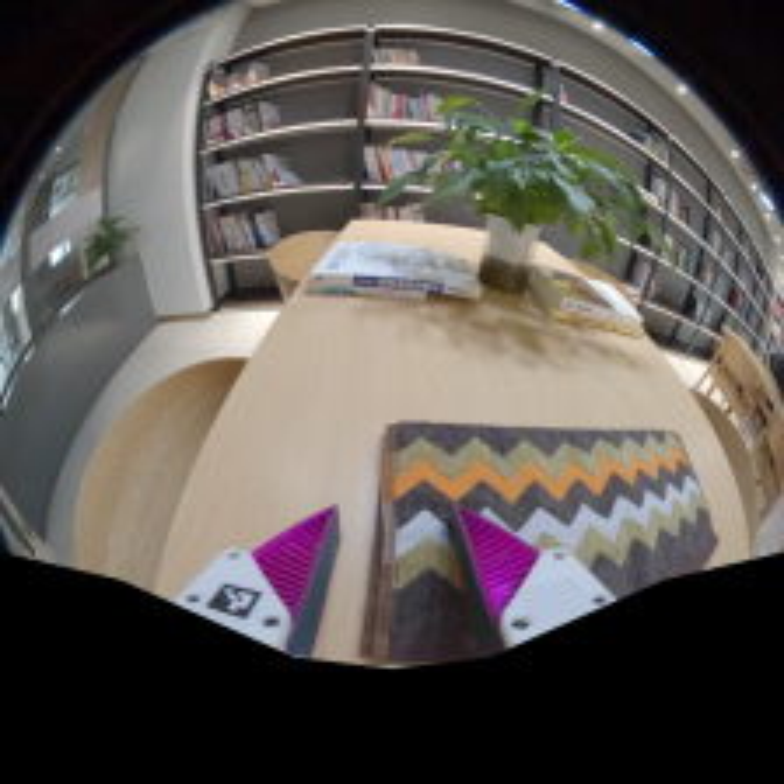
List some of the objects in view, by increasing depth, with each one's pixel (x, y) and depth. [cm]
zigzag patterned cloth: [628, 505], 18.4 cm
green potted plant: [526, 180], 26.6 cm
book: [561, 295], 42.6 cm
book: [348, 264], 46.0 cm
wooden chair: [292, 260], 75.7 cm

